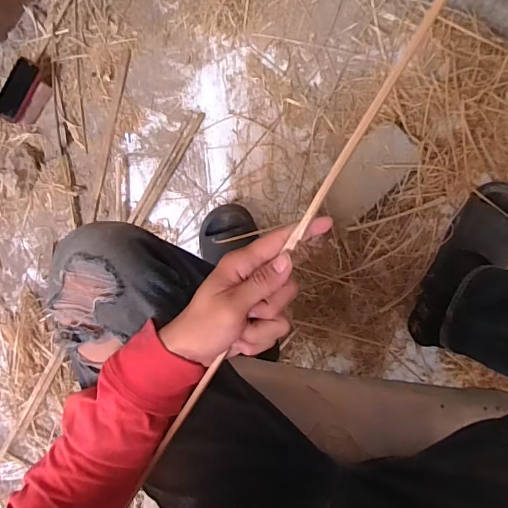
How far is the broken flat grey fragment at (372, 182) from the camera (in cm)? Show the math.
Endpoints: (326, 211), (408, 135)
Physical span ≈ 20.9 cm
Apparent span = √((408 − 326)² + (211 − 135)²) = 112 px
Focal length ≈ 420 px
Depth = focal length × physical span ÷ apparent span = 420 × 20.9 ÷ 112 = 78.4 cm
